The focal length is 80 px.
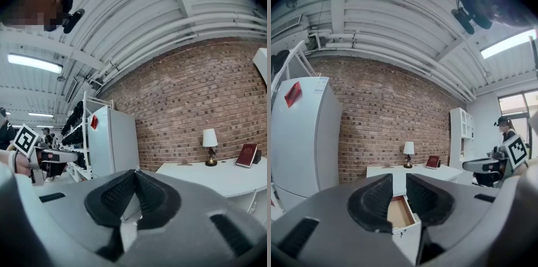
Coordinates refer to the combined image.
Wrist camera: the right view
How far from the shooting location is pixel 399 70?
1.258 metres

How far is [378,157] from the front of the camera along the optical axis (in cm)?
103.1

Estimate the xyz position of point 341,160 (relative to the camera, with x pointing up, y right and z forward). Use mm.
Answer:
(-360, -805, 801)

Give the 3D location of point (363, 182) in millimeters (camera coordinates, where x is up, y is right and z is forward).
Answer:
(-50, -41, 65)

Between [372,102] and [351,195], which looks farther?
[372,102]

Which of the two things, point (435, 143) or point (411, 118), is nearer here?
point (411, 118)

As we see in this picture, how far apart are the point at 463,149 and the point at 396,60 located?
8.518ft

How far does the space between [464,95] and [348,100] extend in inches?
111.45

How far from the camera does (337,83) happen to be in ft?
2.573

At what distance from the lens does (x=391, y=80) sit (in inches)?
46.07

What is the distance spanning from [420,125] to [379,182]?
1.372 m

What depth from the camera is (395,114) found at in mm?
1177

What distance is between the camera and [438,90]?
67.83 inches

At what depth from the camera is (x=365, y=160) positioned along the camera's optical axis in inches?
37.15

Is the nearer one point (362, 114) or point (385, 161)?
point (362, 114)

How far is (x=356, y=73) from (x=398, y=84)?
0.713m

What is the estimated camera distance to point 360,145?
0.926 metres
